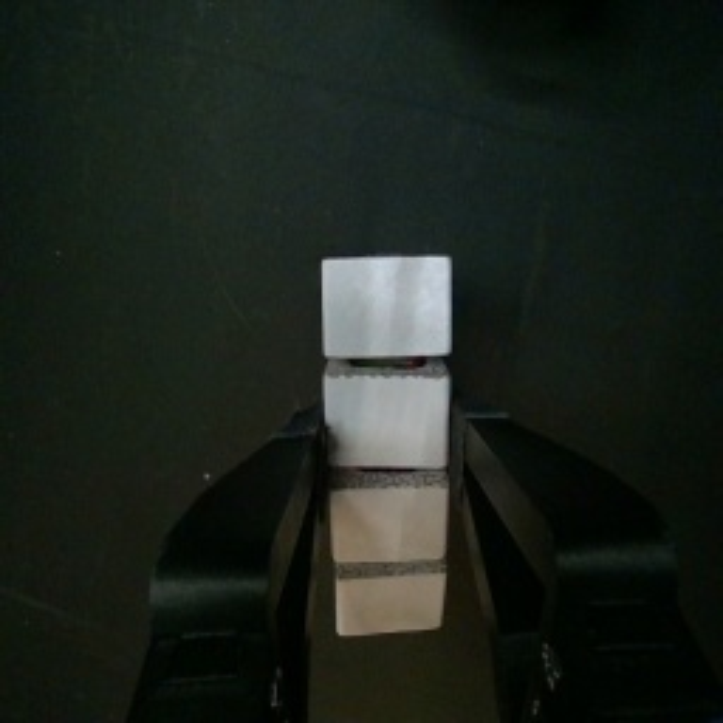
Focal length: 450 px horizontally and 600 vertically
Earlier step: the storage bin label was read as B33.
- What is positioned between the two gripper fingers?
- Some of the pale rectangular blocks are between the two gripper fingers.
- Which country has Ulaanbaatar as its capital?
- Ulaanbaatar is the capital of Mongolia.
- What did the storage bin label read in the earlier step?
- B33
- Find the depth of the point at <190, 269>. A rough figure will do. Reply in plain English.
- Roughly 18 centimeters.
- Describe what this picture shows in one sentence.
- A black two-fingered gripper reaches toward a line of pale rectangular blocks against a dark surface.
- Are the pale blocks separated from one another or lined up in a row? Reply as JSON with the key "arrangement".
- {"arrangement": "lined up in a row"}
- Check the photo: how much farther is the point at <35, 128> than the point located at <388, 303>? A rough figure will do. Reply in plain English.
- 7 centimeters, approximately.
